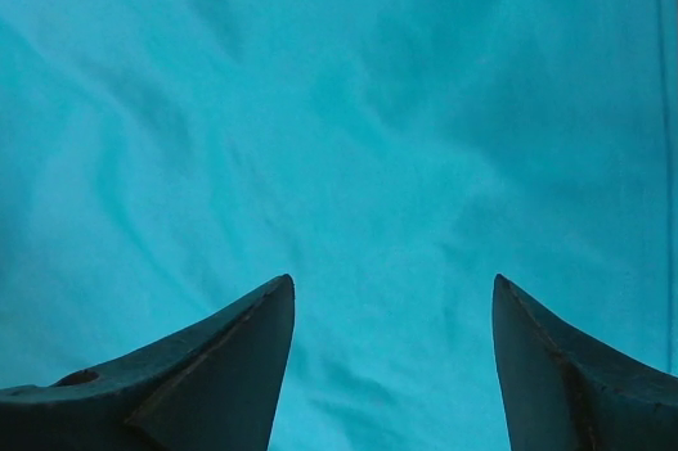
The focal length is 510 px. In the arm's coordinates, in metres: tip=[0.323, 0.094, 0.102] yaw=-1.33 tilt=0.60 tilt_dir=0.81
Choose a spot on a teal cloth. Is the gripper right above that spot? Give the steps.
Teal cloth: at (391, 113)
Spot straight below the gripper: (467, 199)
Offset right in the picture: about -0.035 m
Offset up in the picture: about 0.036 m
Picture right, in the arm's axes = (cos(yaw), sin(yaw)) = (cos(-1.33), sin(-1.33)) = (0.238, -0.971)
Picture up, in the arm's axes = (-sin(yaw), cos(yaw)) = (0.971, 0.238)
Move = offset right * picture right + offset up * picture up = -0.035 * (0.238, -0.971) + 0.036 * (0.971, 0.238) = (0.027, 0.043) m
New position = tip + move = (0.323, 0.094) + (0.027, 0.043) = (0.350, 0.137) m
Length of the move = sqrt(0.027^2 + 0.043^2) = 0.051 m
Lined up (within 0.02 m)? 0.051 >= 0.02, so no
